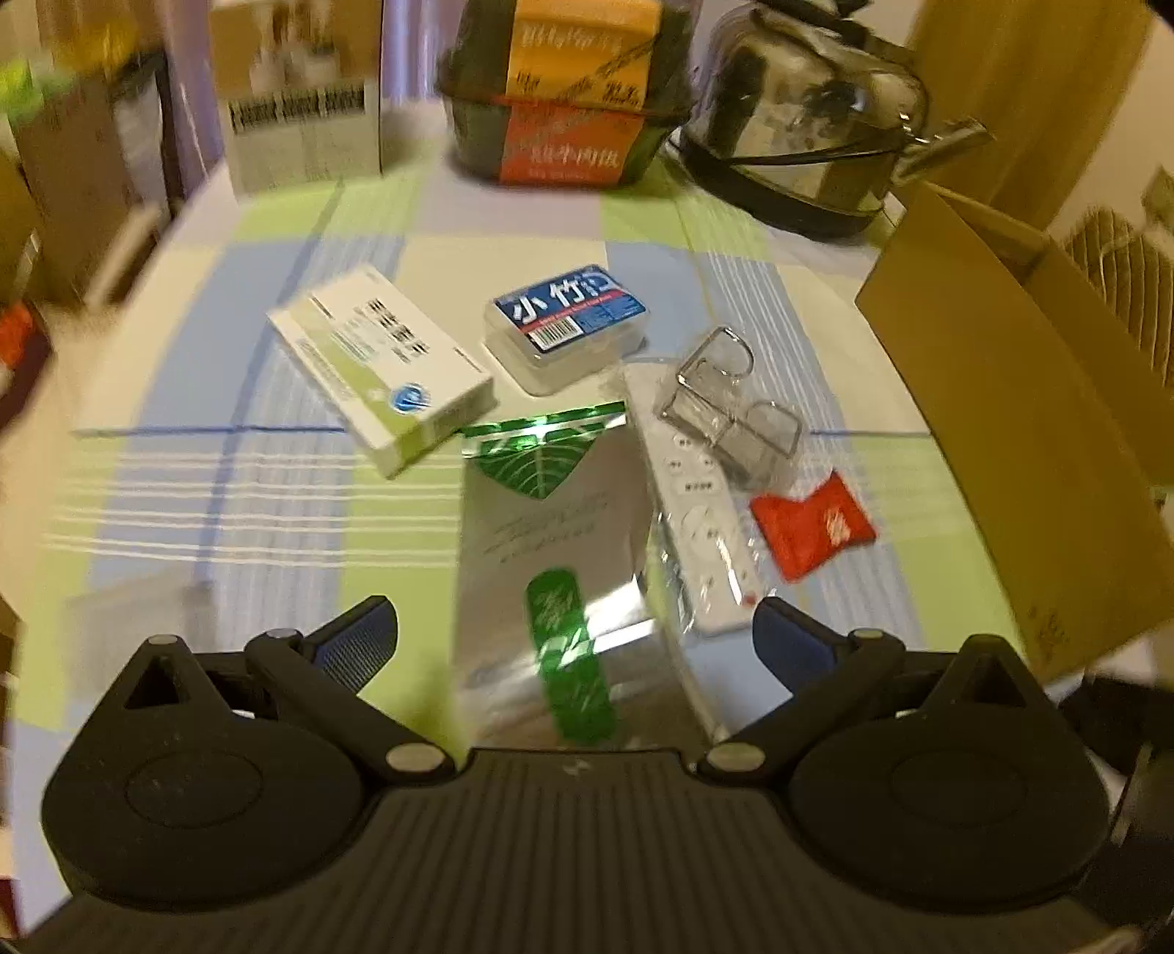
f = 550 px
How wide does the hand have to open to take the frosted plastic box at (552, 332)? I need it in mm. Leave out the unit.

60

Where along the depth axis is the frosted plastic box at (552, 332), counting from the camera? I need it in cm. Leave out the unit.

28.1

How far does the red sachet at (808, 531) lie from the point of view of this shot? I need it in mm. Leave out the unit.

259

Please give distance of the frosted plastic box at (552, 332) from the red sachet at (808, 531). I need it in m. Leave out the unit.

0.167

